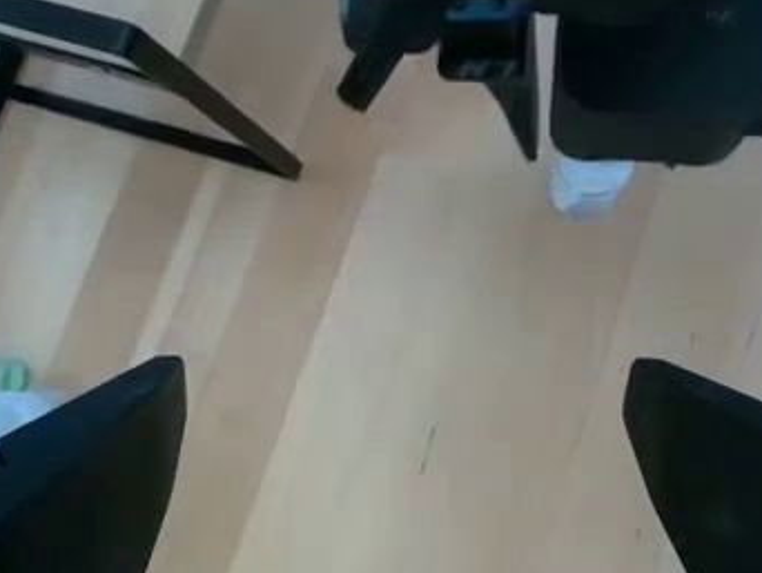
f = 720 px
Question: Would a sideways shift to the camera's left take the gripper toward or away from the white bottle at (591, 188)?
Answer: Away from

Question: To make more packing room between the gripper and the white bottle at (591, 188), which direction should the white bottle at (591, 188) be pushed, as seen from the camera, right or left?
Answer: Right

